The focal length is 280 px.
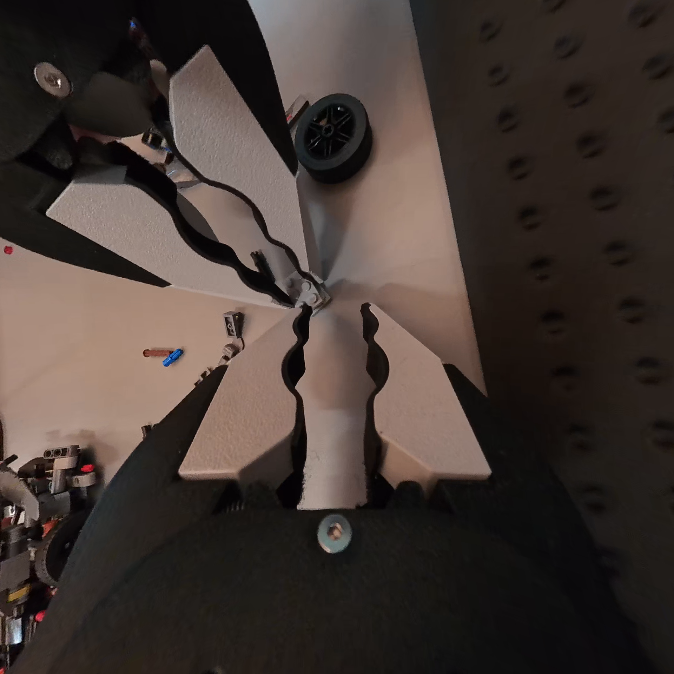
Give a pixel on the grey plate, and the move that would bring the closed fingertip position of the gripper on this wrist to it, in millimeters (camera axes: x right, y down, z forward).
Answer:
(310,291), offset (-15, -10, 8)

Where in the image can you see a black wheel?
[334,138]

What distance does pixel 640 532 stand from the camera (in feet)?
0.321

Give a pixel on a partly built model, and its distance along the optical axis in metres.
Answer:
(36,510), 0.178 metres

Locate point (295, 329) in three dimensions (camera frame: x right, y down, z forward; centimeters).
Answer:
(-1.7, -0.3, 11.3)

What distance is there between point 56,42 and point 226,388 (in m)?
0.086

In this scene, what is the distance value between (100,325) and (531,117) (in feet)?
1.006

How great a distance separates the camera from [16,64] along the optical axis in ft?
0.198

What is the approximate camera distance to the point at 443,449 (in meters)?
0.067

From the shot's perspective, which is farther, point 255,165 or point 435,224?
point 435,224

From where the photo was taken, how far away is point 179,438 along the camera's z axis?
0.070 metres

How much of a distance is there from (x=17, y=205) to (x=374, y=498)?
0.583 ft

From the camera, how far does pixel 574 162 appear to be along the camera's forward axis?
0.110m

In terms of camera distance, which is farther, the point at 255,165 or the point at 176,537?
the point at 255,165

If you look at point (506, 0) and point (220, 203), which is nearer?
point (506, 0)

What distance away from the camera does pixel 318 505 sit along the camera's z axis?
6.29 inches

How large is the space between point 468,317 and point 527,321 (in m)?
0.027

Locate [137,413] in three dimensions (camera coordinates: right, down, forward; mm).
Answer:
(-149, 57, 212)

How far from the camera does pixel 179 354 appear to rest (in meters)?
0.197

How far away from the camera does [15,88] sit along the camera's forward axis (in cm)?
6.2
